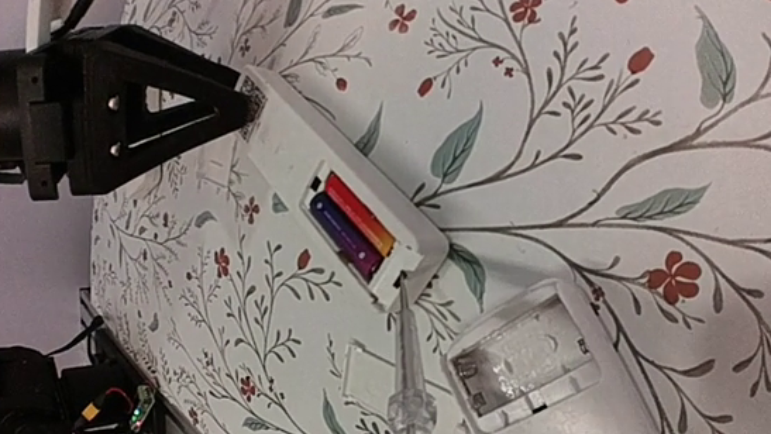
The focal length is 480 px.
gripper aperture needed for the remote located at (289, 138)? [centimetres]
The remote located at (289, 138) is approximately 3.6 cm in width.
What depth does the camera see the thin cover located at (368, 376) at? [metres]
In this image, the depth of the thin cover located at (368, 376) is roughly 0.201 m.
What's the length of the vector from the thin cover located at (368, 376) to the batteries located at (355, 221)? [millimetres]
The batteries located at (355, 221) lies at a distance from the thin cover located at (368, 376) of about 68 mm.
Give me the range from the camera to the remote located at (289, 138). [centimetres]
The distance between the lens and the remote located at (289, 138) is 19.9 cm.
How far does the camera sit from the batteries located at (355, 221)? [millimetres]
The batteries located at (355, 221) lies at roughly 177 mm from the camera.
